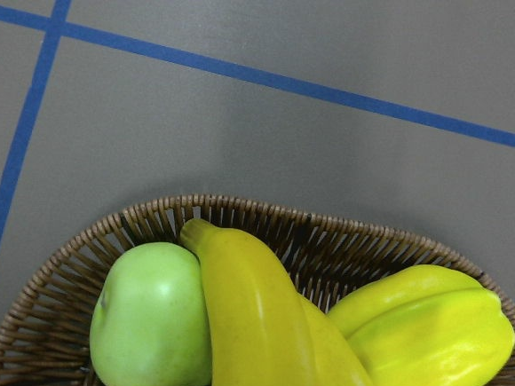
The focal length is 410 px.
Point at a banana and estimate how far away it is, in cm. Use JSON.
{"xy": [263, 383], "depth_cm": 14.6}
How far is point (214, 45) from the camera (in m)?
0.278
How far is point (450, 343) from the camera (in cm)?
19.4
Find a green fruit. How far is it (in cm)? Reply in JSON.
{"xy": [148, 341], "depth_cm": 18.2}
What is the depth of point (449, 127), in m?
0.289
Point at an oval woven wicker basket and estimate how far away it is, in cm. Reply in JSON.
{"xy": [38, 372], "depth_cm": 22.2}
